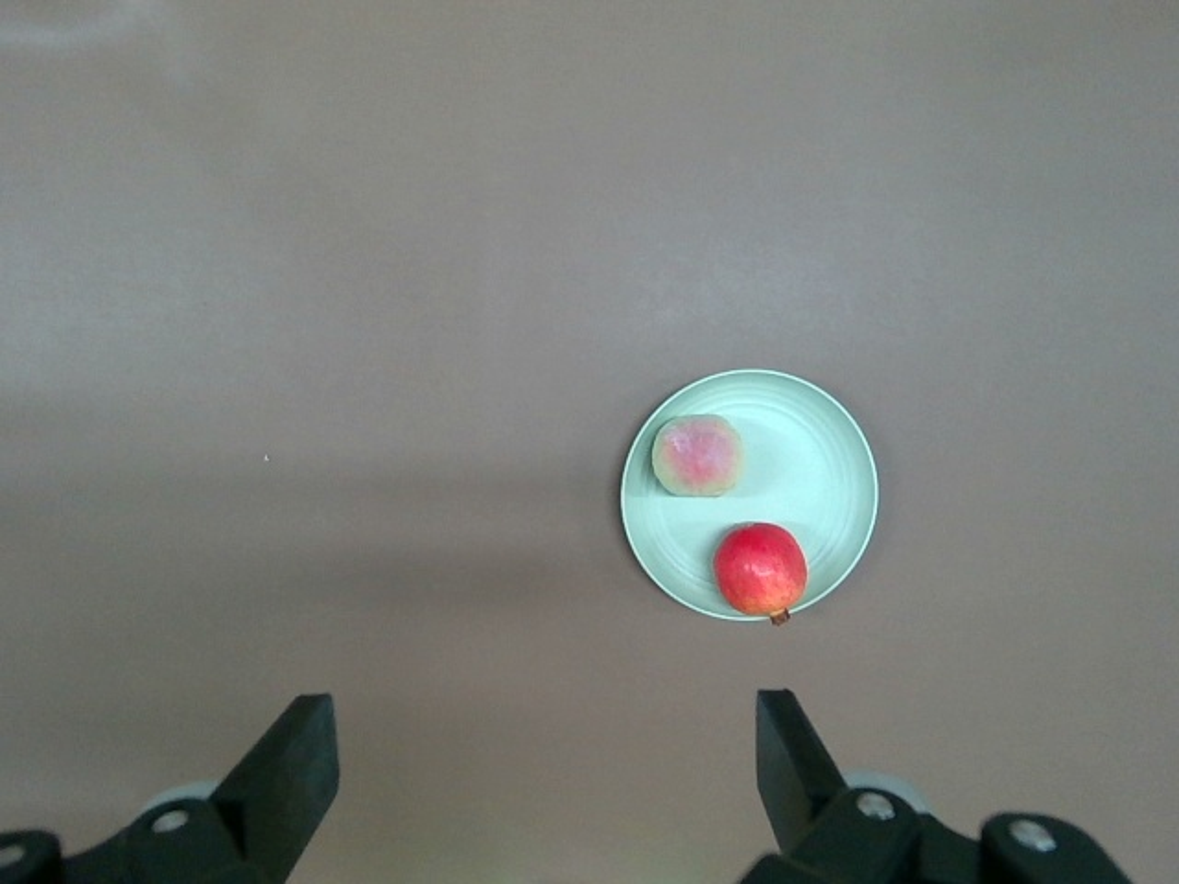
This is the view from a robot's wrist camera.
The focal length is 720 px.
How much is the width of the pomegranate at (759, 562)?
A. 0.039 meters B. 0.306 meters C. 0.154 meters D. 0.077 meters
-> D.
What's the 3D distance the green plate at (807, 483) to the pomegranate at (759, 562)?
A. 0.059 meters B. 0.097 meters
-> B.
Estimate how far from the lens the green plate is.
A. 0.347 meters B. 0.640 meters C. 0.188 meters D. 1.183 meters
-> B.
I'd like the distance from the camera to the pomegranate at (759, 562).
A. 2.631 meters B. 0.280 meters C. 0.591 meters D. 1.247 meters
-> C.
